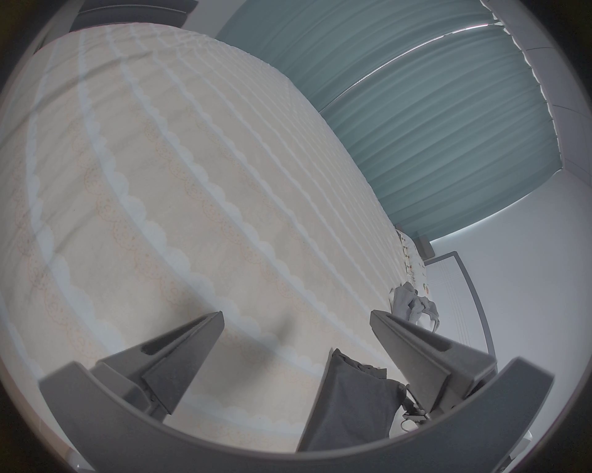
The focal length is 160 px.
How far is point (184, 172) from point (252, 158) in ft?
0.36

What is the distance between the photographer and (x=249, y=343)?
12.3 centimetres

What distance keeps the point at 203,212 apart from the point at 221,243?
36 mm

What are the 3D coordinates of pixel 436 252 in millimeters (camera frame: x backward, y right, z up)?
(-1268, 1405, -159)

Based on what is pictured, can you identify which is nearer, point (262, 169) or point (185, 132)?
point (185, 132)

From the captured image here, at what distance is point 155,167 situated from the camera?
114mm

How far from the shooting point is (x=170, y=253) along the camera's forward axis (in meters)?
0.11

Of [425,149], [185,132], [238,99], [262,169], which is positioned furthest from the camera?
[425,149]

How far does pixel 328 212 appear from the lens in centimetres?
33.4

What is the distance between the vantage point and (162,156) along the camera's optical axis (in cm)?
12.2

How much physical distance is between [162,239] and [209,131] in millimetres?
163

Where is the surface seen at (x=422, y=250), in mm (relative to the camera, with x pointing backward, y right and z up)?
(-1335, 1274, -138)

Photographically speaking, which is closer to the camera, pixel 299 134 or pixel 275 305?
pixel 275 305

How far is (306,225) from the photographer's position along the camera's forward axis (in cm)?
25.6

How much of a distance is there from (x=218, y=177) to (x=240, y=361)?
7.38 inches

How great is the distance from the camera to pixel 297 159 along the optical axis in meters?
0.33

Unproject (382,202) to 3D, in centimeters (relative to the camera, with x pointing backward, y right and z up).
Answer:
(-145.1, 86.4, 34.1)

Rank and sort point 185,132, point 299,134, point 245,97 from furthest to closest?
point 299,134, point 245,97, point 185,132

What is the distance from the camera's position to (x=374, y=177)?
1.35 metres

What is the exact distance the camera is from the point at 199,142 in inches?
6.29

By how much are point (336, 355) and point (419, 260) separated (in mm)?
1144

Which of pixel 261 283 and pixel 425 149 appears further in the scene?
pixel 425 149

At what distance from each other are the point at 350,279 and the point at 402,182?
56.84 inches
